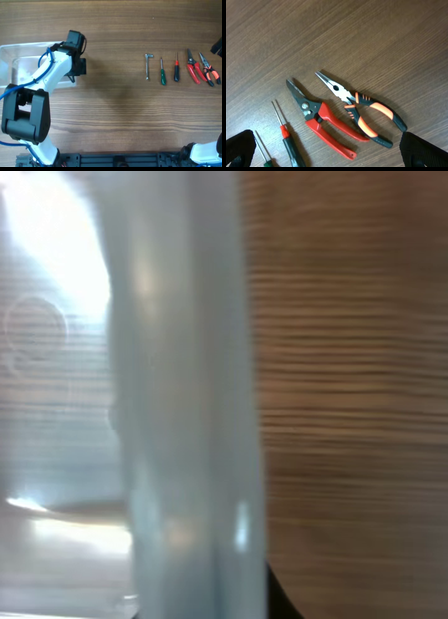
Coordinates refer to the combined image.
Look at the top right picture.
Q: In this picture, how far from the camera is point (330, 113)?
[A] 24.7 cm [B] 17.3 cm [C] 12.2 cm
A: [A]
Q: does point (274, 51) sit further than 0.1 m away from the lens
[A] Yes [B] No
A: [A]
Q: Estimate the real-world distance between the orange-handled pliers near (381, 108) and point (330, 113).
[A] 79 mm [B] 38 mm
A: [A]
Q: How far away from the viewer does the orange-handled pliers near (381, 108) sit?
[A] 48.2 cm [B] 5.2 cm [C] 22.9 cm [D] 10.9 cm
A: [C]
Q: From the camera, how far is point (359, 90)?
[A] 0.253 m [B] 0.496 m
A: [A]
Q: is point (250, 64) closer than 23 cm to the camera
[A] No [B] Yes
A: [A]
